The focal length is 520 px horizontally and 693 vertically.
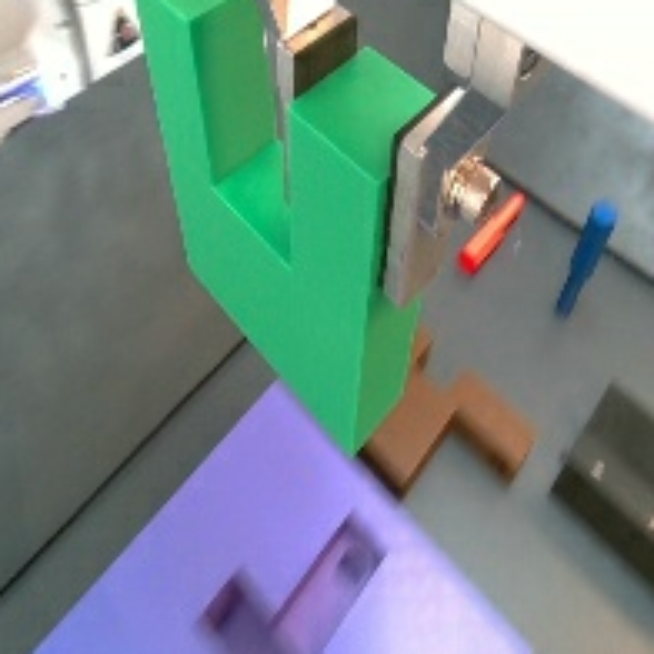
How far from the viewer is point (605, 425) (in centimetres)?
44.5

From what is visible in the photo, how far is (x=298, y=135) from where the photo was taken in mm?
138

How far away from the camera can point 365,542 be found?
0.37 m

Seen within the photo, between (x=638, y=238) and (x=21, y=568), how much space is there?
618 millimetres

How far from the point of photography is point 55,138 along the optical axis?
0.40 metres

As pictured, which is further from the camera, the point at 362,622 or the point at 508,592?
the point at 508,592

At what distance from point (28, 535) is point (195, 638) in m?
0.16

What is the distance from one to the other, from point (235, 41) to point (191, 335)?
0.32 meters

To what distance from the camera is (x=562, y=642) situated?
0.38m

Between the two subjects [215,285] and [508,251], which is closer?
[215,285]

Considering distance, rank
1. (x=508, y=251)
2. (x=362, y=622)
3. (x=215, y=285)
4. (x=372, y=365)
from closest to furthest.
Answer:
(x=372, y=365), (x=215, y=285), (x=362, y=622), (x=508, y=251)

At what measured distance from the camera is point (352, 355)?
0.17 metres

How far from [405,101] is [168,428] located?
1.233ft

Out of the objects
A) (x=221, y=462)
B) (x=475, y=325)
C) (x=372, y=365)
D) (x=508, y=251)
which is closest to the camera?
(x=372, y=365)

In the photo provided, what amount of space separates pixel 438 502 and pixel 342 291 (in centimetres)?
31.0

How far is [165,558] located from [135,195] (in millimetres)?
223

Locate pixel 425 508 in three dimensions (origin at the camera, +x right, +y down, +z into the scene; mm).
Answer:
(80, 111, 425)

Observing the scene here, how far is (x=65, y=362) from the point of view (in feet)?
1.34

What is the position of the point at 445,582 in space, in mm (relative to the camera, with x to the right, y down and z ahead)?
(79, 127, 345)

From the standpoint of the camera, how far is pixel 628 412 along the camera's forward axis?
0.43 meters

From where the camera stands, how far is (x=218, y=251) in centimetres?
21.1

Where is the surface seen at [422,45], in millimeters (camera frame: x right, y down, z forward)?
(104, -232, 572)

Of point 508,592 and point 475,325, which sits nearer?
point 508,592
